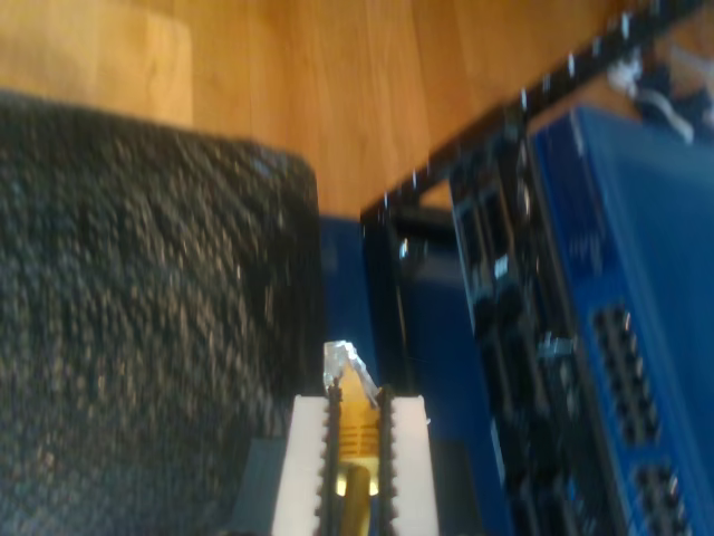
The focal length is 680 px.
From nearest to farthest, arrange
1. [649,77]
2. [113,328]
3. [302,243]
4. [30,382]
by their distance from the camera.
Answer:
[30,382], [113,328], [302,243], [649,77]

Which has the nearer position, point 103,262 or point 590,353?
point 590,353

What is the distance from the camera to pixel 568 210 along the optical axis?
44.4 centimetres

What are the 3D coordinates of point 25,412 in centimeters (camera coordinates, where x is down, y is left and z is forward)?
(8.7, 20.1, 40.4)

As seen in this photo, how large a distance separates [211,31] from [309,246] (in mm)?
1249

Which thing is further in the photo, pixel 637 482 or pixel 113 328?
pixel 113 328

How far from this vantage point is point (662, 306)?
419 mm

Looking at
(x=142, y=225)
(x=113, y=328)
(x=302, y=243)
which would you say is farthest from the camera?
(x=302, y=243)

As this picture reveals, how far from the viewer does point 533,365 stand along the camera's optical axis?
453mm

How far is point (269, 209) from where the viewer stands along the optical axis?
0.552 meters

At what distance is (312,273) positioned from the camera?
1.840ft

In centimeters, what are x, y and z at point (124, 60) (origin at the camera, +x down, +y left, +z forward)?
(-18.9, 22.3, 63.4)

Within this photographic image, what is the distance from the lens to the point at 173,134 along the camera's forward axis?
522 millimetres

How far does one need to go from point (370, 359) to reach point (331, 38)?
145.0 centimetres

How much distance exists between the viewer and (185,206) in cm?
50.8

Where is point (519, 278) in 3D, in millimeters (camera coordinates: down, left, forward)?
(9, -106, 465)

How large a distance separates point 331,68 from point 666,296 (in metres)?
1.544

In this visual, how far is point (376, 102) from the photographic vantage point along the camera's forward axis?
6.225ft

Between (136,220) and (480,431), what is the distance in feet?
1.149

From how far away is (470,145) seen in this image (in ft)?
1.702

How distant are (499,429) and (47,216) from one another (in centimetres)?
33.6

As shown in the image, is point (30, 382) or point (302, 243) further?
point (302, 243)

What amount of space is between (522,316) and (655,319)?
0.276 ft
